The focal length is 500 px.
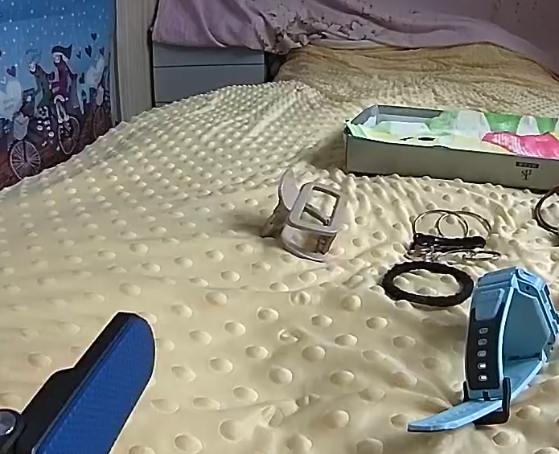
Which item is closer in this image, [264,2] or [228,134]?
[228,134]

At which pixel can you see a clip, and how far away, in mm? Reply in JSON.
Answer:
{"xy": [453, 241], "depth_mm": 352}

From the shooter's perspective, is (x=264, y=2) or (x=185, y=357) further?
(x=264, y=2)

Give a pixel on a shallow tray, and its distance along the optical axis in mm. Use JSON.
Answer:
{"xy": [497, 167], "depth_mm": 433}

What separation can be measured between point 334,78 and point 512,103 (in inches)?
18.16

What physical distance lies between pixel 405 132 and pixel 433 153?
0.21m

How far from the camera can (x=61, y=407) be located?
80mm

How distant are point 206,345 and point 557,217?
0.30 metres

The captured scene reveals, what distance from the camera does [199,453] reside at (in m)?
0.19

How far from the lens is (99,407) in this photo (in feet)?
0.30

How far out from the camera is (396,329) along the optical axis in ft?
0.85

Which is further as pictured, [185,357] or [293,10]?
[293,10]

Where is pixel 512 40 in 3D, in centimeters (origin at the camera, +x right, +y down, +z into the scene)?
(74.9, -60.5, 140.3)

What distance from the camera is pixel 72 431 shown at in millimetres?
79

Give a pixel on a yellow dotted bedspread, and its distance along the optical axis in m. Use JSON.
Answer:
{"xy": [224, 420], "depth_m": 0.208}

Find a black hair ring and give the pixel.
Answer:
[426, 284]

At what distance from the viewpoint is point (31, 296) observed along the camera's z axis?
246 mm

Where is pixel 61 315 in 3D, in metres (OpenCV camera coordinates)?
(-0.114, 0.047, 0.238)

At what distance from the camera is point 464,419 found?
176 mm

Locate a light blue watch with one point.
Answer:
[509,324]

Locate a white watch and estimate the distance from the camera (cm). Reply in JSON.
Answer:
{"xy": [308, 215], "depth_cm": 34.6}

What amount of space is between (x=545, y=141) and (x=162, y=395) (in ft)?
1.97

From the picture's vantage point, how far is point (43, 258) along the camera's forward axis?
28.3 centimetres
